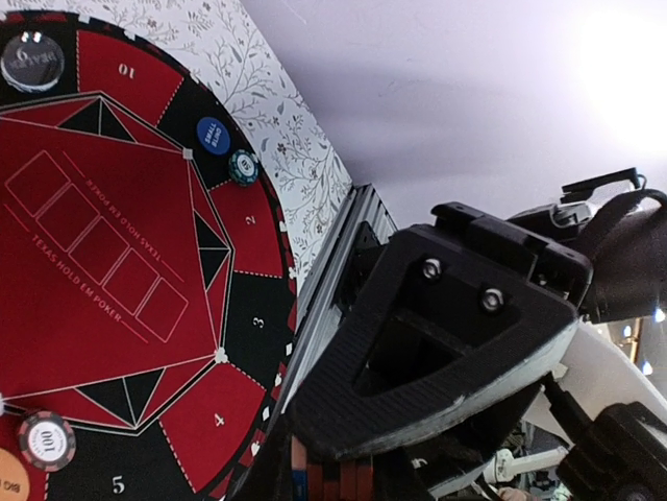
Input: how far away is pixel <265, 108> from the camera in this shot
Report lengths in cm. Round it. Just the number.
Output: 48
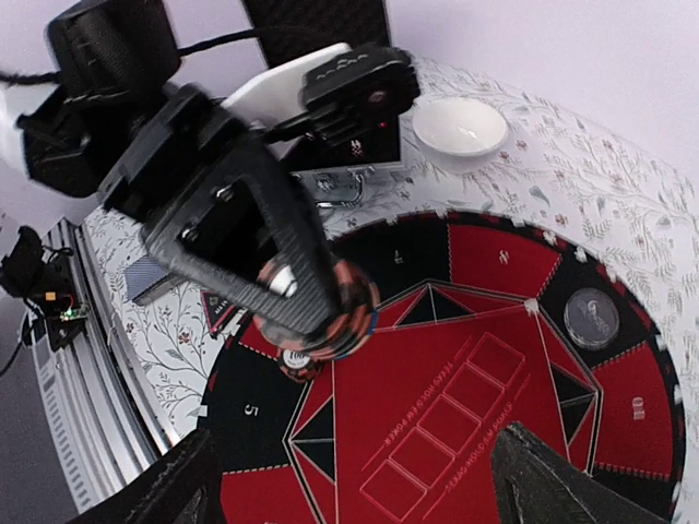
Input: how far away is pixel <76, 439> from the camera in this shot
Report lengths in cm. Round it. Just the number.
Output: 33
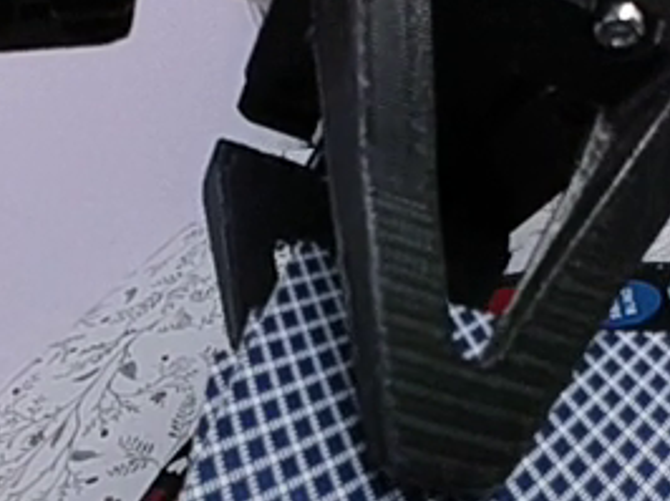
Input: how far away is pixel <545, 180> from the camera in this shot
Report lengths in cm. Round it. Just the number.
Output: 14
